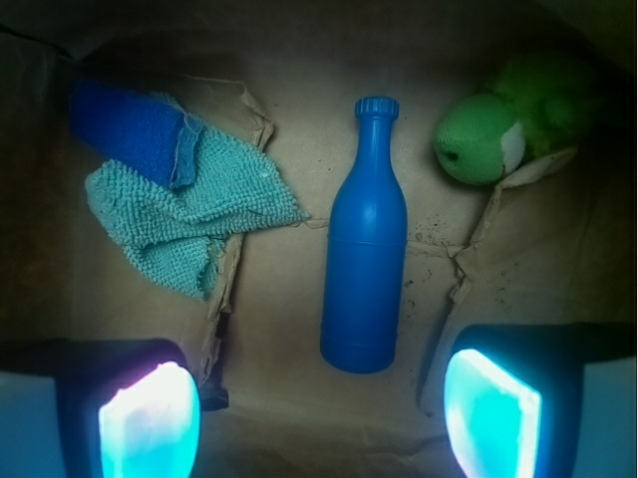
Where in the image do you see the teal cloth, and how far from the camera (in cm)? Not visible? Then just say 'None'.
(189,214), 13.8 centimetres
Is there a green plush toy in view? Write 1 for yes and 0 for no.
1
